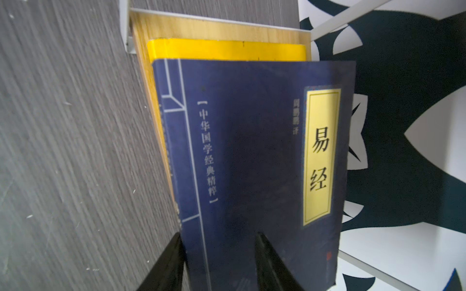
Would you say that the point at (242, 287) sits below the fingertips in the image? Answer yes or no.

Yes

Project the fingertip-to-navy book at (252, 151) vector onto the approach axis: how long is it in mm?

19 millimeters

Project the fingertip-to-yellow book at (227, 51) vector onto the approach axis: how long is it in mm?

75 millimeters

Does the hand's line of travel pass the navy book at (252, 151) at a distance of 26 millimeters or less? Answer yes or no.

No

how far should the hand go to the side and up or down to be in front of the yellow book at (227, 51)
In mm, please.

Right 5 millimeters and up 92 millimeters

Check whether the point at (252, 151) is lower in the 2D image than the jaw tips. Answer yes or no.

No

